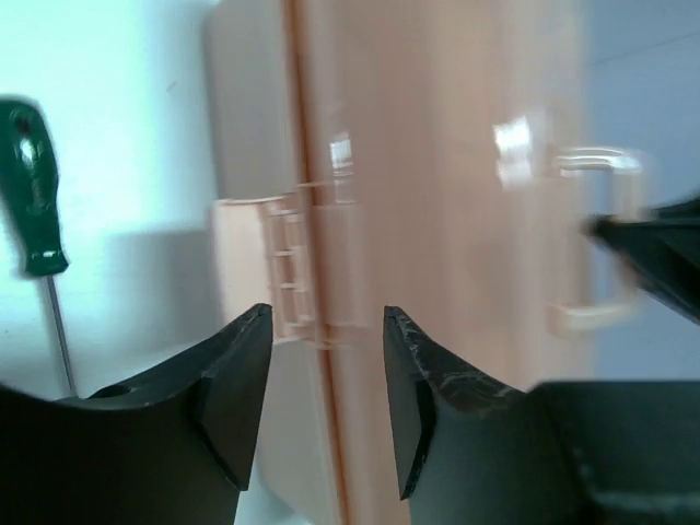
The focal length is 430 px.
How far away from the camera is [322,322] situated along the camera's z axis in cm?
27.5

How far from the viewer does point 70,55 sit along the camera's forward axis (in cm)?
27.5

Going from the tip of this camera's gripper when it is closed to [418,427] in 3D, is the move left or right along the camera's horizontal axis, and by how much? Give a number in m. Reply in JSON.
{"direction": "right", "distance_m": 0.022}

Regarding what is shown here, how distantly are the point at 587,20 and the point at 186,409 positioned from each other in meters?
0.711

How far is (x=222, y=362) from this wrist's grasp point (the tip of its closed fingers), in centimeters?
5.5

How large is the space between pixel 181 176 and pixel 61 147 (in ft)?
0.262

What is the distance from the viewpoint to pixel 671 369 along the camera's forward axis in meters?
0.653

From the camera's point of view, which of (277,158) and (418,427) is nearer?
(418,427)

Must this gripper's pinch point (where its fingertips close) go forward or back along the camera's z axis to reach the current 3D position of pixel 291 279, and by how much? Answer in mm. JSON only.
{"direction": "forward", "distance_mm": 122}

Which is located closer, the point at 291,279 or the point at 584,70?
the point at 291,279

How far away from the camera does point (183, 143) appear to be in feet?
1.079

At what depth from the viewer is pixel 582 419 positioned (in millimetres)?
36

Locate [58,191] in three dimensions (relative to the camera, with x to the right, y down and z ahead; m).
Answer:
(-0.179, -0.047, 0.269)

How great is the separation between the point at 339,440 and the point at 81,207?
0.744ft

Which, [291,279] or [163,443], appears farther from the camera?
[291,279]

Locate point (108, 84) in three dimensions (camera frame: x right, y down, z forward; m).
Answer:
(-0.160, -0.125, 0.291)

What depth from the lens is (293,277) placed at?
0.890ft

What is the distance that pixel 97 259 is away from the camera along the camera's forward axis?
28.4cm

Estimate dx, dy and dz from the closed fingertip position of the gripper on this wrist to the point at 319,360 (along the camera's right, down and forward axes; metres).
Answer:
(-0.009, 0.043, 0.126)

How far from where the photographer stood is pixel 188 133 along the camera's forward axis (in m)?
0.332

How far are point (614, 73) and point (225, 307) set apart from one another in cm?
73.2

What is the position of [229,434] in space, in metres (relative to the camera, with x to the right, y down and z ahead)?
(-0.028, 0.042, 0.106)

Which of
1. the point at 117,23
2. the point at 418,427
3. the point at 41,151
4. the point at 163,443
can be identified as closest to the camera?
the point at 163,443

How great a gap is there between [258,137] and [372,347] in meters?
0.155

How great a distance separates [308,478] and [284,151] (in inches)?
8.81

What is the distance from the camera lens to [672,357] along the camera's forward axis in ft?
2.135

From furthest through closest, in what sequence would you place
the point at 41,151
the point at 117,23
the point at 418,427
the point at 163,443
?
the point at 117,23
the point at 41,151
the point at 418,427
the point at 163,443
